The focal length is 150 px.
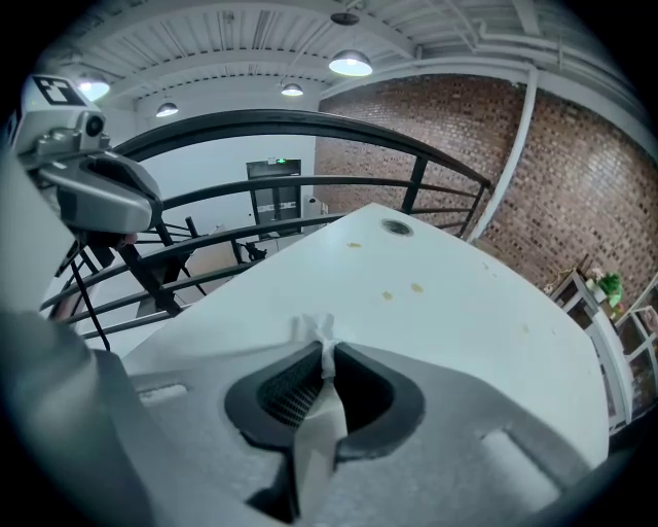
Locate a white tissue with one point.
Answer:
[315,442]

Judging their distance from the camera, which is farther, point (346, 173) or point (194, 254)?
point (346, 173)

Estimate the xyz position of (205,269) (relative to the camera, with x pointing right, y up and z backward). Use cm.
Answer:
(-311.1, -10.0, -326.7)

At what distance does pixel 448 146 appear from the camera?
153.1 centimetres

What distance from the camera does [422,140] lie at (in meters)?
1.827

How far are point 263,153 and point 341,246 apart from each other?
5860 mm

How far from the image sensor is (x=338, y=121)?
409 millimetres

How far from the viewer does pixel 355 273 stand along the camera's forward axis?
0.173m

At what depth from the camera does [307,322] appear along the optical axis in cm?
12.2

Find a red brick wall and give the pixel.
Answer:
(576, 185)

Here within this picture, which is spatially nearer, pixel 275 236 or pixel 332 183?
pixel 332 183

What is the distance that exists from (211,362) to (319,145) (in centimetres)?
612.3

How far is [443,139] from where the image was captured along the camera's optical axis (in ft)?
5.059

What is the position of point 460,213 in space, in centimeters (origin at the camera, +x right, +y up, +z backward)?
(181.3, 71.9, -173.6)

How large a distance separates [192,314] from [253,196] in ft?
19.493

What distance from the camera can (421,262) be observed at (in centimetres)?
19.9

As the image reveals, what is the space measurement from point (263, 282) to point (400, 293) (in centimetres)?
14.3

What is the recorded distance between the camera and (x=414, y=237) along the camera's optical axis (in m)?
0.252

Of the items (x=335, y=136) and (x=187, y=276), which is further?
(x=187, y=276)
